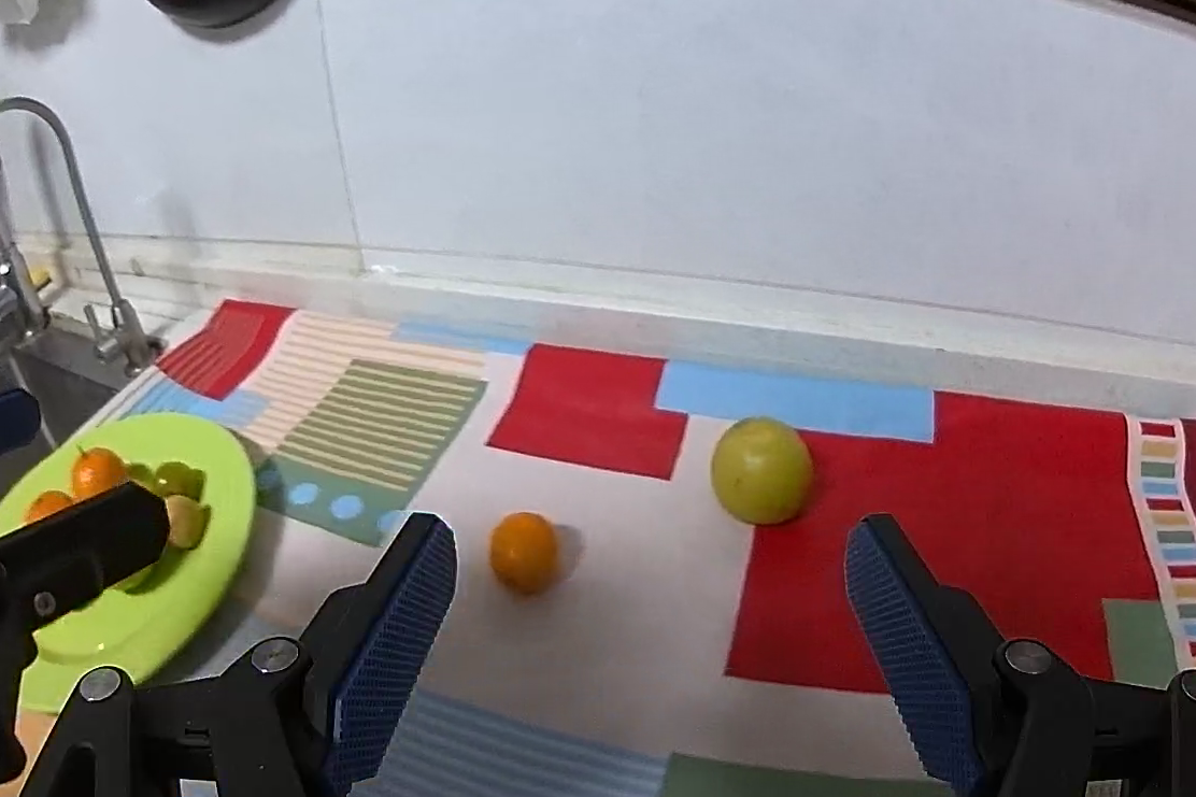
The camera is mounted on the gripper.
distance camera the lime green plate at [136, 626]
I need it in cm.
~22.6 centimeters

the yellow-green fruit at [763, 471], width
I need it in cm.
~4.6 centimeters

